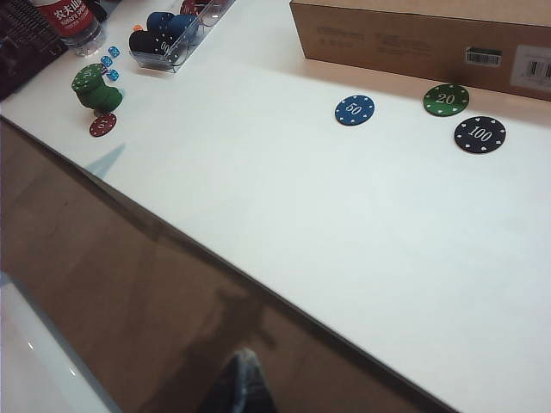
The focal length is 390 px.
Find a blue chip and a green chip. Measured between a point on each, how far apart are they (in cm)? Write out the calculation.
Blue chip: at (356, 107), depth ≈ 38.6 cm
Green chip: at (446, 99), depth ≈ 35.8 cm
Gap across the image ≈ 7.6 cm
Depth gap = 38.6 - 35.8 = 2.8 cm
Total distance = √(gap across the image² + depth gap²) = √(7.6² + 2.8²) = 8.1 cm
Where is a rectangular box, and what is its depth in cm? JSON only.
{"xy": [491, 43], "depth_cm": 31.6}
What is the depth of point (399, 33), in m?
0.357
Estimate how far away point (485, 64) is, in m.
0.332
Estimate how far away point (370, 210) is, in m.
0.323
